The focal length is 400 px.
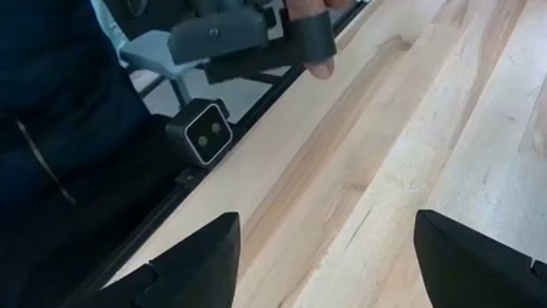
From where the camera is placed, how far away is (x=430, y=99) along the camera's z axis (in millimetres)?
358

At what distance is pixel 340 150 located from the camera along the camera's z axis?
343 mm

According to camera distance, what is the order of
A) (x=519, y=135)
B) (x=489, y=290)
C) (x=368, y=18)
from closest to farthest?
(x=489, y=290), (x=519, y=135), (x=368, y=18)

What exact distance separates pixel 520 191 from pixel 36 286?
2.074ft

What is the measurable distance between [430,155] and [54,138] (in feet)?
1.911

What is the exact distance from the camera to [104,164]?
2.316 ft

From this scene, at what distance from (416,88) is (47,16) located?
1.738 ft

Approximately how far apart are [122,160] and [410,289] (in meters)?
0.604

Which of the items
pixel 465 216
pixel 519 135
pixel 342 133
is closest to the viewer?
pixel 465 216

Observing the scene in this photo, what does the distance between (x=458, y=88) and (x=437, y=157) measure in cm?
9.0

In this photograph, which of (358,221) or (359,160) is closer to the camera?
(358,221)

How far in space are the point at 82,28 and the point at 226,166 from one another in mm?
440

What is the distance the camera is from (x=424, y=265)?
97 mm

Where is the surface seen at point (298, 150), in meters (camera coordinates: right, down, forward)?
(0.023, -0.003, 0.357)

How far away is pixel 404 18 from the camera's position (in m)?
0.474

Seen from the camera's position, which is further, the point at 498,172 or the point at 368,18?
the point at 368,18

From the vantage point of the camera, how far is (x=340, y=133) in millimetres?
358

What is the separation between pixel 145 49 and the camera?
786 mm

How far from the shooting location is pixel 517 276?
0.064 m

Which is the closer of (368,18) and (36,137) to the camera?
(368,18)

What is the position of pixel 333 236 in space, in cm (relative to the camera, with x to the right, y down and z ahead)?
(4.4, 5.9, 28.2)

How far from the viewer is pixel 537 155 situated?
0.926ft

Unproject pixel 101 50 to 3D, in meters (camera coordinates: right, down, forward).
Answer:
(-0.286, -0.172, 0.689)
